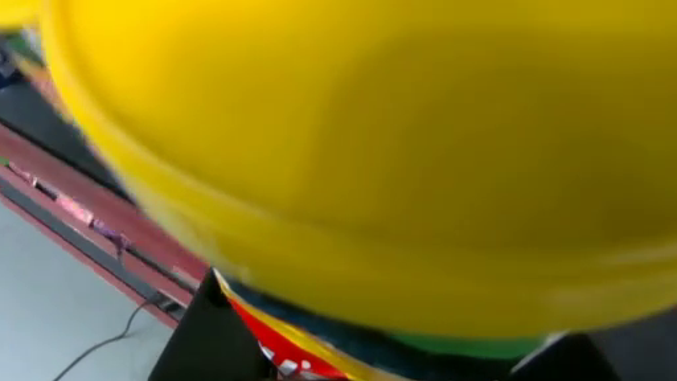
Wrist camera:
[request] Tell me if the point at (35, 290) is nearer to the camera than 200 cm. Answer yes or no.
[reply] yes
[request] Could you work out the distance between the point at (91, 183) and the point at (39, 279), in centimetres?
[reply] roughly 125.2 cm
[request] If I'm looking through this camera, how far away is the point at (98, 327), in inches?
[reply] 50.3 in, roughly.
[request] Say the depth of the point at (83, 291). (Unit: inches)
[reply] Its depth is about 52.5 in.
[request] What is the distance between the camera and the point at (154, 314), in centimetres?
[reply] Maybe 121.8 cm.
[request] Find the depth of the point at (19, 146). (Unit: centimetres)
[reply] Roughly 44.0 cm from the viewpoint.
